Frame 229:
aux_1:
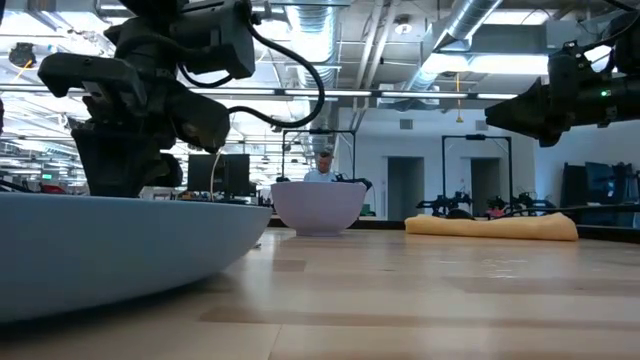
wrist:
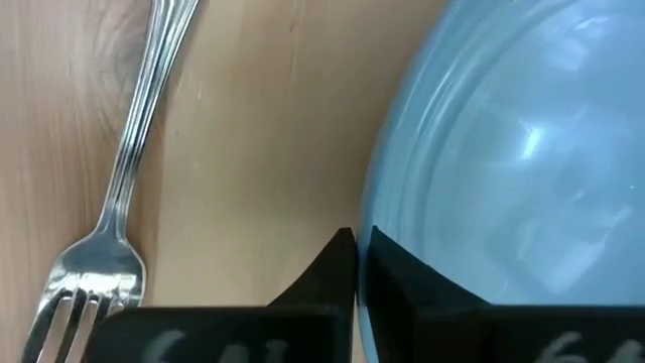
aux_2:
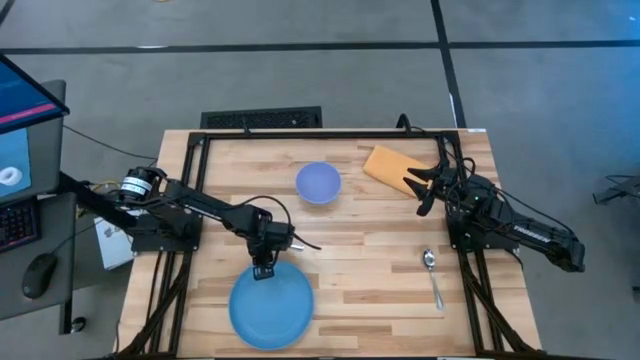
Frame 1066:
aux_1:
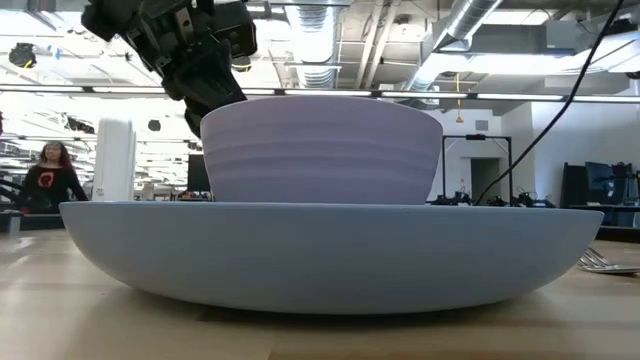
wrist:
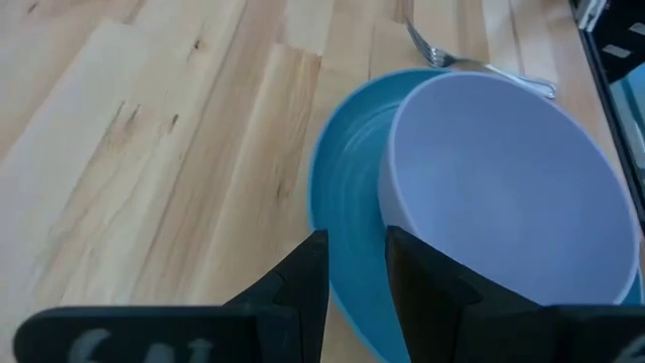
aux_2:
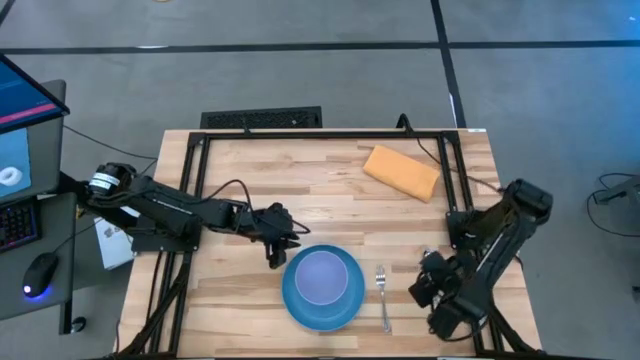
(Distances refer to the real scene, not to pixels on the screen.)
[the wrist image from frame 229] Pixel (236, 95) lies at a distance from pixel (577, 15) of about 0.118 metres.
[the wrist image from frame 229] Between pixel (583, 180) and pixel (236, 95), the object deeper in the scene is pixel (583, 180).
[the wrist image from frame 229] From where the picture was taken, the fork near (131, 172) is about 0.097 metres away.
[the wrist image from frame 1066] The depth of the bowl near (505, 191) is 0.240 metres.
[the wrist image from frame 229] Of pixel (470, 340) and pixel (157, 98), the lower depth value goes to pixel (470, 340).
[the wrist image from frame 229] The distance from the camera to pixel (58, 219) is 0.095 metres.
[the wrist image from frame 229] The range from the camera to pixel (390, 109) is 0.116 metres.
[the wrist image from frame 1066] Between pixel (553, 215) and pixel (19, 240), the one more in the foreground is pixel (19, 240).
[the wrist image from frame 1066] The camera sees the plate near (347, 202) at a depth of 0.226 metres.
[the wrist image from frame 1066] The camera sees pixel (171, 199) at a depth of 0.208 metres.
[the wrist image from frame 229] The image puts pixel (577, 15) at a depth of 0.111 metres.
